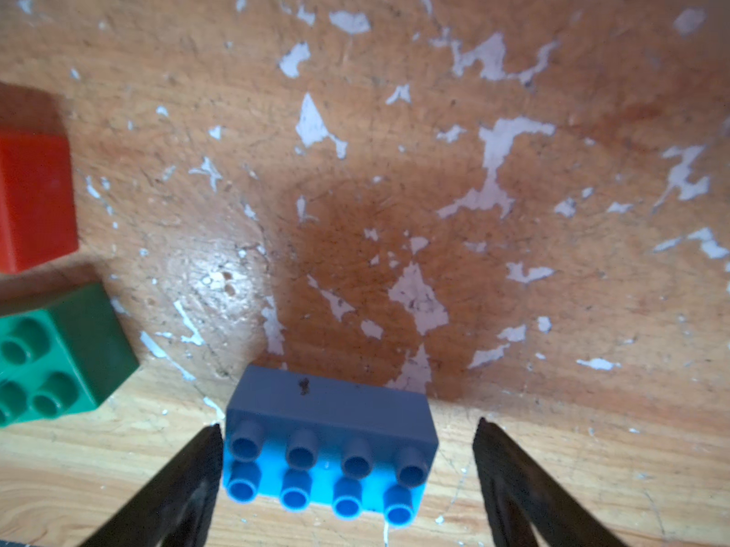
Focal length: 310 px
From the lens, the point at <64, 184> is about 8.2 cm away.
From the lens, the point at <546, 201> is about 9.0 cm away.
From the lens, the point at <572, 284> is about 9.9 cm away.
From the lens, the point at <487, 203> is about 9.0 cm away.
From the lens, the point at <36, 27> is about 7.1 cm away.
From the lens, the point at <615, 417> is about 11.6 cm away.
